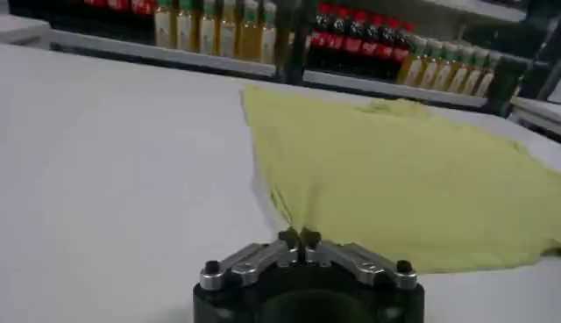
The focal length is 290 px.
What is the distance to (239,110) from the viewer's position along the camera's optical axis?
1.480 ft

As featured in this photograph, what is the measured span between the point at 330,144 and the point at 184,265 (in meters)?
0.271

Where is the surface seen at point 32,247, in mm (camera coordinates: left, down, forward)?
(155, 51, 179)

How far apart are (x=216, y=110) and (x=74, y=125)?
7.08 inches

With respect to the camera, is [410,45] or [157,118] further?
[410,45]

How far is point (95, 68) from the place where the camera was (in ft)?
1.598

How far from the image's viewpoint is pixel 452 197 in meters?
0.340

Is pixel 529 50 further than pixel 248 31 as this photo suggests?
Yes

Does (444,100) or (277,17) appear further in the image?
(444,100)

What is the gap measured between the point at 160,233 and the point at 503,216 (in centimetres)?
35.4

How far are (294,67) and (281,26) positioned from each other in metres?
0.159

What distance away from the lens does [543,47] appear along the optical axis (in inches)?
45.08

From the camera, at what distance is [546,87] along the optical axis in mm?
2101

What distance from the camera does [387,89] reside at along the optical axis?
3.975 ft

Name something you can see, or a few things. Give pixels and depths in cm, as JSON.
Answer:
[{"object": "T-shirt", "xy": [411, 176], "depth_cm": 36.7}]

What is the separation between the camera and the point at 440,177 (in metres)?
0.379

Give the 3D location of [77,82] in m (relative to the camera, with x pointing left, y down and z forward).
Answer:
(0.301, -0.123, 0.423)

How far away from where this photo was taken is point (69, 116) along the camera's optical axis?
0.330m
